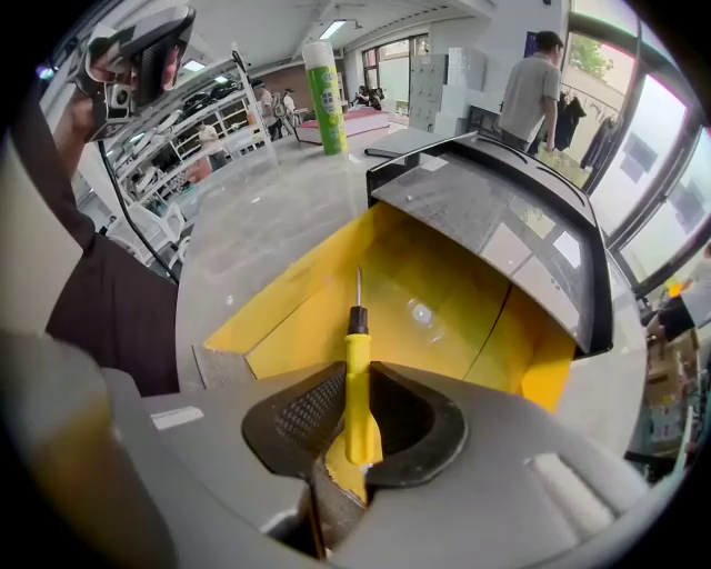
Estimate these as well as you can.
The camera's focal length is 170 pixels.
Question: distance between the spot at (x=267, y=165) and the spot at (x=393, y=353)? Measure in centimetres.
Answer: 51.6 centimetres.

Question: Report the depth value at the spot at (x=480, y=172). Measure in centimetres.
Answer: 13.6 centimetres.

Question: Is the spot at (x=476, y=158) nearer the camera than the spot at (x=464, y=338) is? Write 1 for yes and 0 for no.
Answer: 0

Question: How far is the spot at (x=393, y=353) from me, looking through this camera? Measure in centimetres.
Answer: 12.2 centimetres.

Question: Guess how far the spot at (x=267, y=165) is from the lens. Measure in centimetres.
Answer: 36.5 centimetres.

